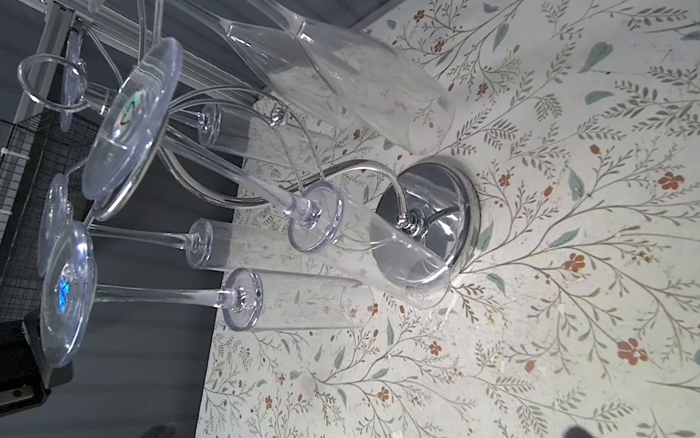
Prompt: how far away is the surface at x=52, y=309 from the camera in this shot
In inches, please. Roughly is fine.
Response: Approx. 9 in

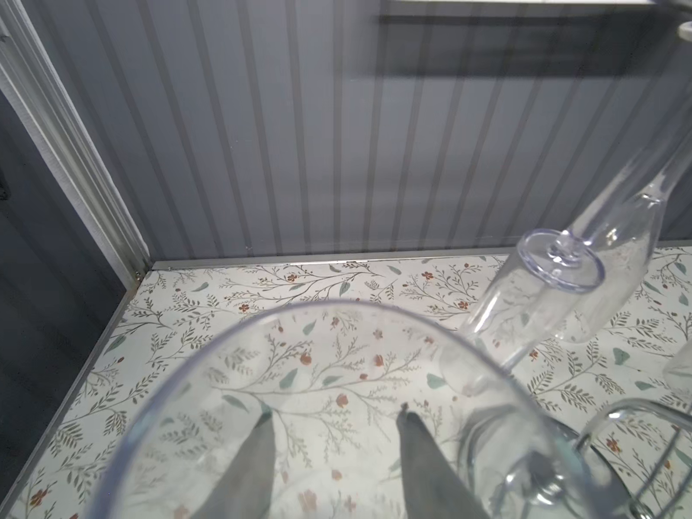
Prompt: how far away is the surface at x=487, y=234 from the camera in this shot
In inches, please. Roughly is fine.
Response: Approx. 23 in

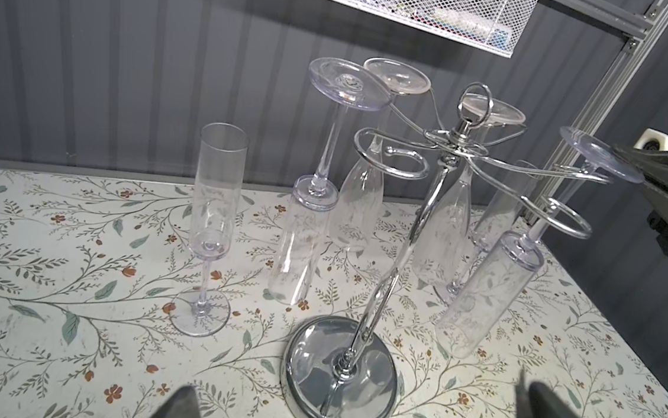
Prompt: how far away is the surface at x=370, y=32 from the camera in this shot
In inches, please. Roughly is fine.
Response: Approx. 25 in

